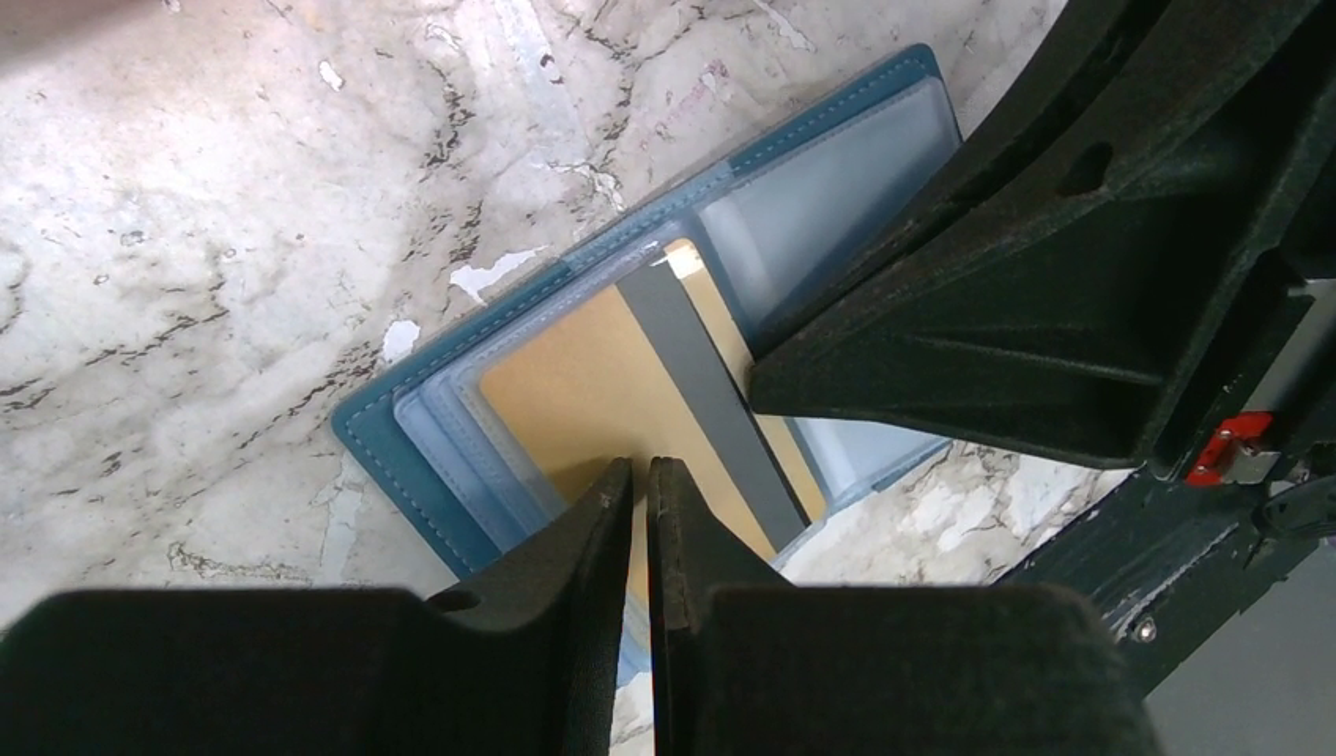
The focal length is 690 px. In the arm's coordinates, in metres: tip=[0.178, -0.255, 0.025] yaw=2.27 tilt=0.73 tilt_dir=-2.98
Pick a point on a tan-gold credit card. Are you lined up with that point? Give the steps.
Tan-gold credit card: pixel (575, 386)
Going straight down, the gripper lands at: (614, 447)
Error right in the picture ≈ -0.012 m
Error up in the picture ≈ 0.019 m
Picture right, in the arm's axes = (cos(yaw), sin(yaw)) = (cos(2.27), sin(2.27)) = (-0.644, 0.765)
Picture up, in the arm's axes = (-sin(yaw), cos(yaw)) = (-0.765, -0.644)
Move = error right × picture right + error up × picture up = -0.012 × (-0.644, 0.765) + 0.019 × (-0.765, -0.644) = (-0.007, -0.021) m
Target = tip + move = (0.178, -0.255) + (-0.007, -0.021) = (0.171, -0.276) m
Length of the move = √((-0.007)² + (-0.021)²) = 0.022 m
Lined up (within 0.02 m)? 0.022 ≥ 0.02, so no
